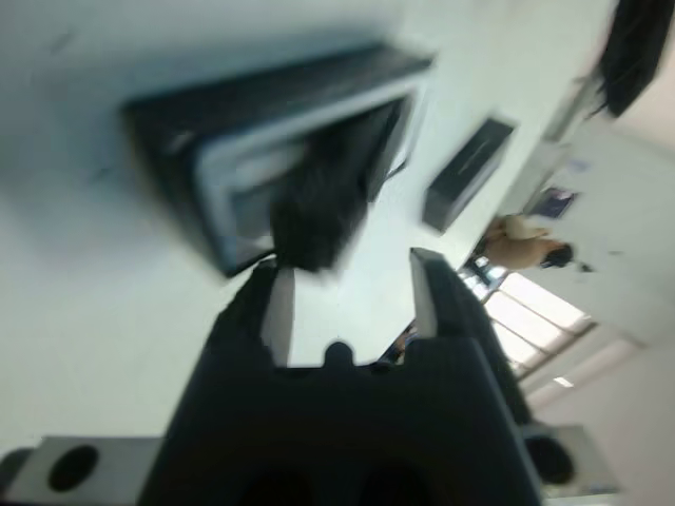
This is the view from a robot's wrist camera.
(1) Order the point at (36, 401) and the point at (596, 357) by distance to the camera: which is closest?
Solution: The point at (36, 401).
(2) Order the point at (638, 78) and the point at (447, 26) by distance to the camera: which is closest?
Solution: The point at (447, 26).
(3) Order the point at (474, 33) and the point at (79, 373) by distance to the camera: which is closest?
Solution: The point at (79, 373).
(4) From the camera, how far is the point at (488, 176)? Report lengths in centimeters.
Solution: About 32cm.
